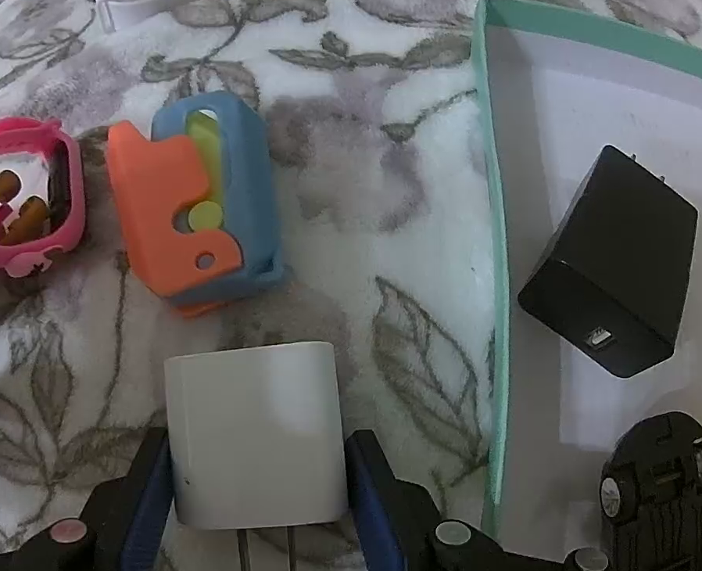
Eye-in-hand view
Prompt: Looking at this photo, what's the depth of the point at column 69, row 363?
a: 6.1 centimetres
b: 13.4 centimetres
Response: b

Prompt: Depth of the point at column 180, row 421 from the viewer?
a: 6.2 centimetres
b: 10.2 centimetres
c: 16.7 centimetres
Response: b

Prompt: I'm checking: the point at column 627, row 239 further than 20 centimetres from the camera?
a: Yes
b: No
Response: b

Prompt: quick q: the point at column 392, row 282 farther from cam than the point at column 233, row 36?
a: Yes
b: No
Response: b

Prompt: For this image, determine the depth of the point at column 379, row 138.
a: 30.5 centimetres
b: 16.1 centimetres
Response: b

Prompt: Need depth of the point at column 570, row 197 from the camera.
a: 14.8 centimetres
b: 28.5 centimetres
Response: a

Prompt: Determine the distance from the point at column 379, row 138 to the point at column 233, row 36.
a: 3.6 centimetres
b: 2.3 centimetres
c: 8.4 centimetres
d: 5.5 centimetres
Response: c

